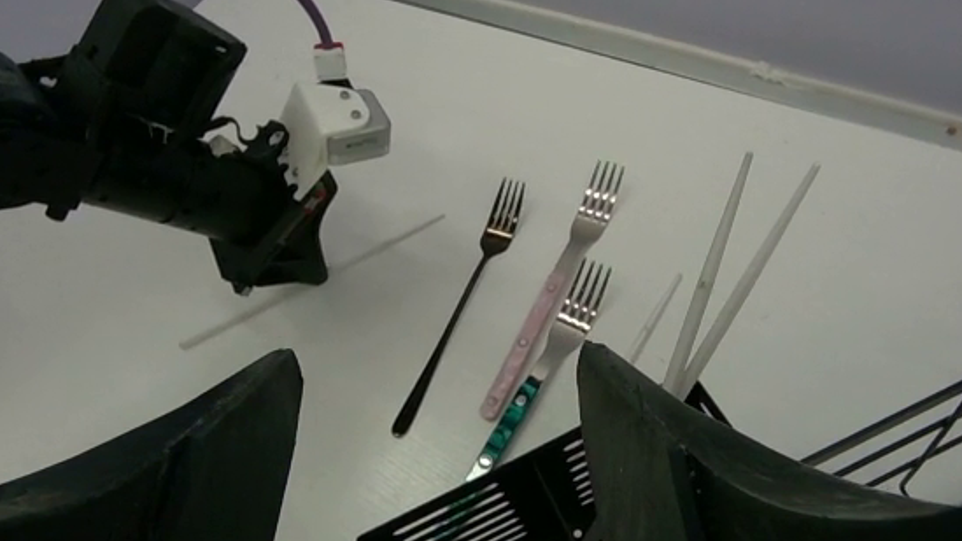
Q1. To hold on to the pale white chopstick seen at (736,188) with a single half-width crop, which side should I cut away, left or right?
A1. left

Q2. If the pale white chopstick seen at (736,188) were knocked straight sideways toward the closer of the photo's left and right edges, which edge would it head for, left or right?
A2. right

